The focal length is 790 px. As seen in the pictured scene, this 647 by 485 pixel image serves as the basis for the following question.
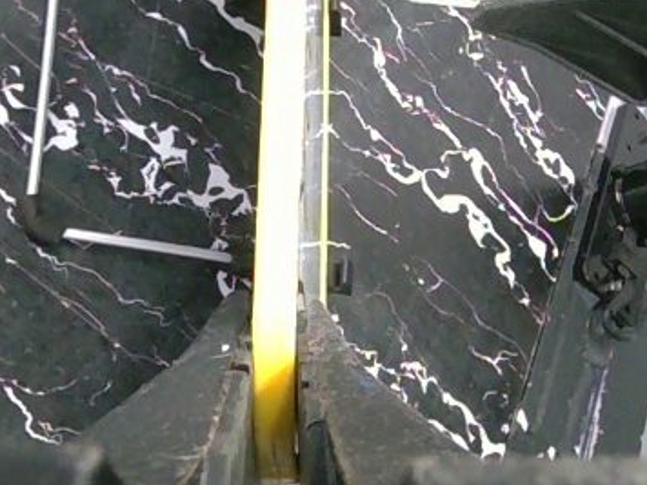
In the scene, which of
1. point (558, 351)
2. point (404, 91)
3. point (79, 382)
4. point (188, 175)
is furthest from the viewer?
point (558, 351)

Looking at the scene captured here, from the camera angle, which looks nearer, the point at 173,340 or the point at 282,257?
the point at 282,257

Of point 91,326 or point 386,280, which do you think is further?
point 386,280

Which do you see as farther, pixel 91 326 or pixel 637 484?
pixel 91 326

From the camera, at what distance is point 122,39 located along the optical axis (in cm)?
38.7

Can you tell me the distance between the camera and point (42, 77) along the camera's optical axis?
0.354 meters

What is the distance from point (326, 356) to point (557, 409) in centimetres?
45.6

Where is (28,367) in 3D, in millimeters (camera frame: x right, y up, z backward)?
(-122, -52, -320)

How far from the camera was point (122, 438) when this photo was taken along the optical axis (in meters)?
0.080

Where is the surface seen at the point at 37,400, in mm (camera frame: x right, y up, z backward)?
(-118, -65, -319)

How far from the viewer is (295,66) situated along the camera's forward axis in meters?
0.126

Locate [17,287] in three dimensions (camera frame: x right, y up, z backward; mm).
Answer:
(-129, -19, -325)

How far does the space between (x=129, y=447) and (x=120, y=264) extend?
0.290m

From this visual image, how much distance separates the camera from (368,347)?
43.9 cm

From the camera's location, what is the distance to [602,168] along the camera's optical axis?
63.8cm

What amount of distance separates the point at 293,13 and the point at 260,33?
0.329 m

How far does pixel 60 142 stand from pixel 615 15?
238 millimetres

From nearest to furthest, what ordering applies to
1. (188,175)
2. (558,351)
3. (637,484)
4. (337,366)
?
(637,484) → (337,366) → (188,175) → (558,351)

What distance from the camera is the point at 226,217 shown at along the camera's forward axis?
40.1 centimetres

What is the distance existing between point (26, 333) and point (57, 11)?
15.6 centimetres

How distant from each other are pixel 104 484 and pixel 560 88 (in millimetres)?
644

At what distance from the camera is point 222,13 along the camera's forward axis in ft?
1.417

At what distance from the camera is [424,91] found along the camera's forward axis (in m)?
0.524
